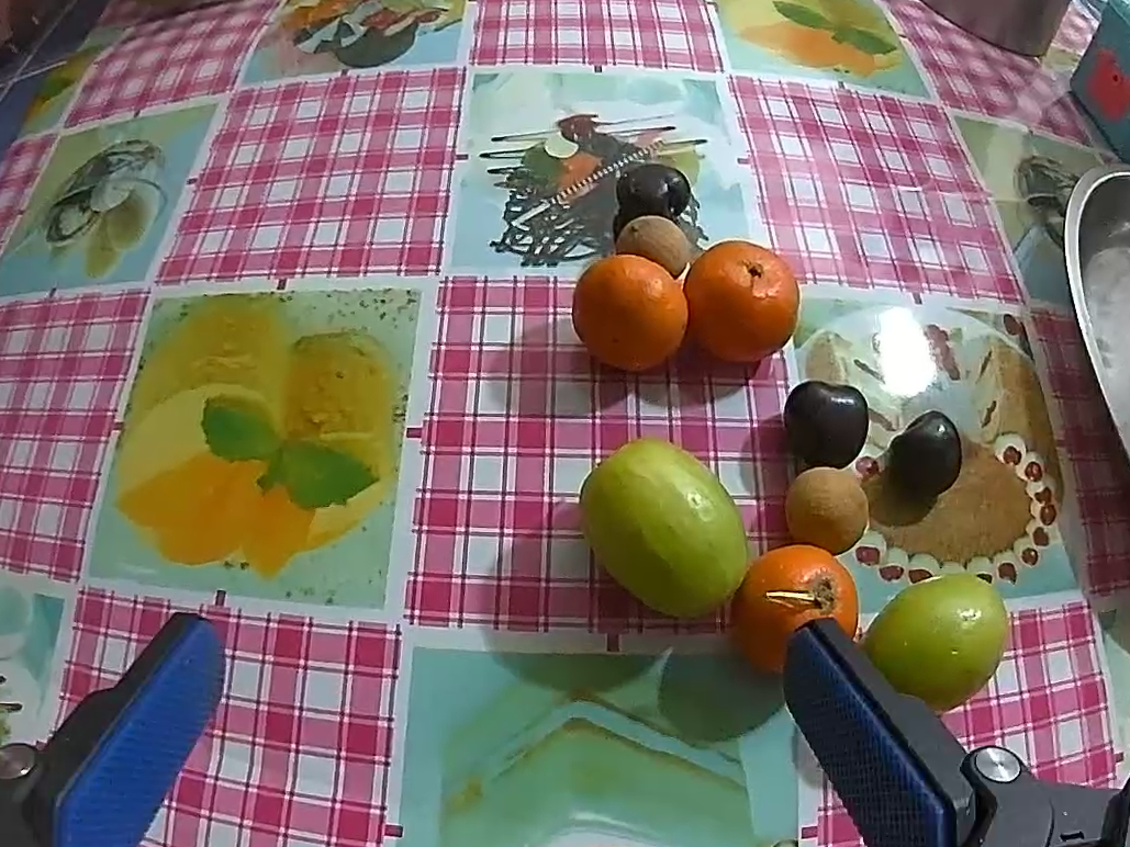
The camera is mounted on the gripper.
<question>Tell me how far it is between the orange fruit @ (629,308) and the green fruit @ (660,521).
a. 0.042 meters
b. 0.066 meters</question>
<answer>b</answer>
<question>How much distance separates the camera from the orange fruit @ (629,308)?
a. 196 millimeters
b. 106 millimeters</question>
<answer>a</answer>
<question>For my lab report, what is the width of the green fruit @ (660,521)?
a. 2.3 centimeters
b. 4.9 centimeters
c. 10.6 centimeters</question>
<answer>b</answer>
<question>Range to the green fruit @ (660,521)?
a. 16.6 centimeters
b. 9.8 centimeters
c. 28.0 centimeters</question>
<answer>a</answer>
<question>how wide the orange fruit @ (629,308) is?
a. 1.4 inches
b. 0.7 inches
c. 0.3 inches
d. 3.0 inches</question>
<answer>a</answer>
